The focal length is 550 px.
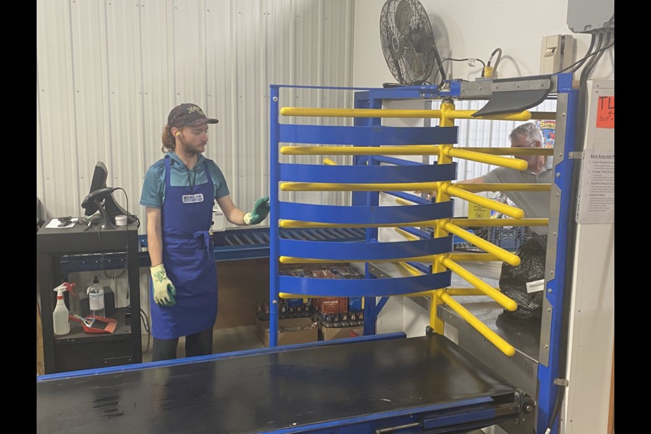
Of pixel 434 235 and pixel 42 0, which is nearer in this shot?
pixel 434 235

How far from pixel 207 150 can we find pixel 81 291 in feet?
4.86

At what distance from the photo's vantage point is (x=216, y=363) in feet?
7.01

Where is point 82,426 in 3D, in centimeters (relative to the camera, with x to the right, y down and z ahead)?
(-74, 64, 167)

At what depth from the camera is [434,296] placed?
250 cm

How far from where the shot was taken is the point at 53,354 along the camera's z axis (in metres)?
3.53

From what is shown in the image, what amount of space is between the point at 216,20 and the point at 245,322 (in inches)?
98.8

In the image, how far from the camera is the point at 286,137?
86.3 inches

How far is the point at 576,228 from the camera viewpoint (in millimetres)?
1722

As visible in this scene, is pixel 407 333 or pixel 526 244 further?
pixel 407 333

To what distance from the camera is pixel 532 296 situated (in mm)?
2293

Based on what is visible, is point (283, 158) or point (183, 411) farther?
point (283, 158)

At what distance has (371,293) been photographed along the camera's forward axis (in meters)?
2.22

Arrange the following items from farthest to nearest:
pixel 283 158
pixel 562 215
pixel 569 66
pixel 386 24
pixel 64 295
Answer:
pixel 283 158, pixel 64 295, pixel 386 24, pixel 569 66, pixel 562 215

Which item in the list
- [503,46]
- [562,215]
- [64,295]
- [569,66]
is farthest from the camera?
[64,295]

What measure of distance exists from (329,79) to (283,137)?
8.95ft

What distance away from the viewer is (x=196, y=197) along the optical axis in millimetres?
3506

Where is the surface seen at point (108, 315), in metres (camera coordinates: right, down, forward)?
(-1.55, 0.71, 3.93)

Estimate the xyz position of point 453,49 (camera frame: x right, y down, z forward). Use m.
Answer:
(0.74, -0.98, 3.20)

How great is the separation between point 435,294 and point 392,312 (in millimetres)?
856

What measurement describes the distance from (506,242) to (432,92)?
42.9 inches

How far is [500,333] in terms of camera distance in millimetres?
2154

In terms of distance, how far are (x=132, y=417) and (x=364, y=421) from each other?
2.38ft
